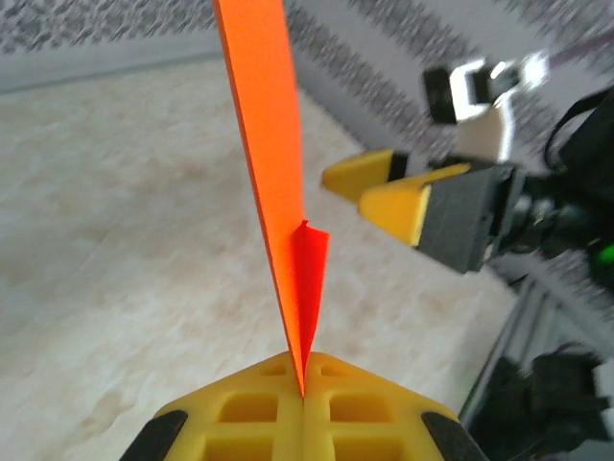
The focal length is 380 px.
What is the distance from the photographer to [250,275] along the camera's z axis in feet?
1.59

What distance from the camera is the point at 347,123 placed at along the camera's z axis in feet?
2.63

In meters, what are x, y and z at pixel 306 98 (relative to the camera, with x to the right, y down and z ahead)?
(0.012, -0.276, 0.771)

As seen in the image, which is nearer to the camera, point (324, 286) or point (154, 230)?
point (154, 230)

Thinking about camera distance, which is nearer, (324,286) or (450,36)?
(324,286)

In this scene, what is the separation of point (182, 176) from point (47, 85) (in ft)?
0.79

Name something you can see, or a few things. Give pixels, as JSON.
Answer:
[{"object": "paper", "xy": [273, 163]}]

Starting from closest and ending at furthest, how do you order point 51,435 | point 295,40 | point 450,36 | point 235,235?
point 51,435
point 235,235
point 450,36
point 295,40

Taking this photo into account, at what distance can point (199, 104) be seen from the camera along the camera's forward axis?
0.63m

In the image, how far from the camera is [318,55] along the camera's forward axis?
783 mm

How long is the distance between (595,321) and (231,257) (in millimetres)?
650

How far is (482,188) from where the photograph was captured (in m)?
0.20

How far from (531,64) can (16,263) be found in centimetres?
48.2

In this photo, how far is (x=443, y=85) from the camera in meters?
0.25

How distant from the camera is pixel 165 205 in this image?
19.54 inches

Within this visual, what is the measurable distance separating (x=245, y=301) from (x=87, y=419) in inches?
7.70

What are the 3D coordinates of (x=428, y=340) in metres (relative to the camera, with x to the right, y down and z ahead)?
(0.182, 0.152, 0.536)

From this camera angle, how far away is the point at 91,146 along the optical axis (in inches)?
19.80
